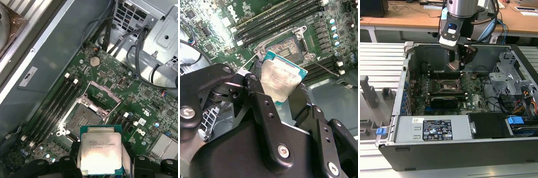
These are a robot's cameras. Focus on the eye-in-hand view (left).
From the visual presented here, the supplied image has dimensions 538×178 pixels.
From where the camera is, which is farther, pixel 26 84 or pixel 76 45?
pixel 76 45

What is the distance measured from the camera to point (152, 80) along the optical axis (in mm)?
294

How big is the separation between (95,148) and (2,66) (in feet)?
0.958

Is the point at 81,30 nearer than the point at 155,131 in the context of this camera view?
Yes

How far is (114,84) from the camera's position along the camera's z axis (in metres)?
0.294

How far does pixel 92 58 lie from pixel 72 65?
0.043 m

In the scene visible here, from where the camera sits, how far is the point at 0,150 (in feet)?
0.836

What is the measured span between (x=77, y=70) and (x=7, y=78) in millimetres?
161

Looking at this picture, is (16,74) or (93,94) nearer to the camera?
(16,74)

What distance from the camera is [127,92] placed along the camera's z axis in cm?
29.2

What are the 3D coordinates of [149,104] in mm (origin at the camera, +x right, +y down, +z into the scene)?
(121, 31, 288)

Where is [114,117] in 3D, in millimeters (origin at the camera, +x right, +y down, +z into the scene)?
(50, 56, 285)

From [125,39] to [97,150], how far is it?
0.243m

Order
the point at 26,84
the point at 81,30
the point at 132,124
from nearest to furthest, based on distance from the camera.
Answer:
the point at 26,84 → the point at 81,30 → the point at 132,124

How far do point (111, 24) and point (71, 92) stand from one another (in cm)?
16.3

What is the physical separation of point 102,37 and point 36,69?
17.5cm

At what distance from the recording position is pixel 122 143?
14.7 centimetres

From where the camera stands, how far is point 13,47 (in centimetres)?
33.4

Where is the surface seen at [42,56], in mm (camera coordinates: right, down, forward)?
(-59, -41, 189)

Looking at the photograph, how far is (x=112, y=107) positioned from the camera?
291 millimetres

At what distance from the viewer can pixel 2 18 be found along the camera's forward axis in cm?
30.7

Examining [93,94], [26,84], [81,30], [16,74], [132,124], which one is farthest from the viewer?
[93,94]

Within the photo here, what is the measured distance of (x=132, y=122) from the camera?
0.279 m
